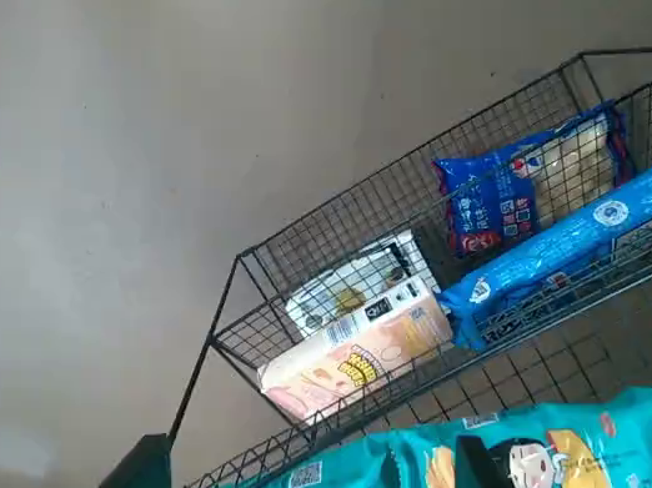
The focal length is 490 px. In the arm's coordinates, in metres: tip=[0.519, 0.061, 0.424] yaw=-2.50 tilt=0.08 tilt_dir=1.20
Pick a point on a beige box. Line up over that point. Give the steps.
Beige box: at (400, 325)
Where the gripper would land: (360, 268)
Gap right in the picture ≈ 0.037 m
Gap up in the picture ≈ -0.024 m
Picture right, in the arm's axes = (cos(yaw), sin(yaw)) = (cos(-2.50), sin(-2.50)) = (-0.801, -0.598)
Picture up, in the arm's axes = (-sin(yaw), cos(yaw)) = (0.598, -0.801)
Move = gap right · picture right + gap up · picture up = 0.037 · (-0.801, -0.598) + (-0.024) · (0.598, -0.801) = (-0.044, -0.003) m
Goal = tip + move = (0.519, 0.061) + (-0.044, -0.003) = (0.475, 0.058) m
Length of the move = √((-0.044)² + (-0.003)²) = 0.044 m
Already lined up (within 0.02 m)? 0.044 ≥ 0.02, so no
